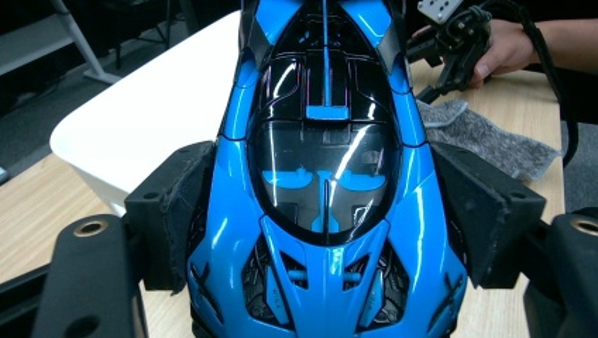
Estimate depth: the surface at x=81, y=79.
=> Relative to the camera, the surface at x=81, y=79 sits at a depth of 1923 mm.
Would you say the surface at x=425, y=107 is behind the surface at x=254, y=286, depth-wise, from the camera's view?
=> Yep
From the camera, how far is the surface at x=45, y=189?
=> In camera coordinates, the surface at x=45, y=189 has a depth of 376 mm.
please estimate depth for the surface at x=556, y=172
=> The camera sees the surface at x=556, y=172 at a depth of 336 mm.
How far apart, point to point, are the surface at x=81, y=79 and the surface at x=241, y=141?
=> The real-world distance between the surface at x=81, y=79 and the surface at x=241, y=141 is approximately 2359 mm.
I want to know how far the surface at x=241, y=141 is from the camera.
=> From where the picture was taken, the surface at x=241, y=141 is about 84 mm away.
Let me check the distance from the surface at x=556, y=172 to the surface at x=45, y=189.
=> The straight-line distance between the surface at x=556, y=172 and the surface at x=45, y=189 is 601 mm.
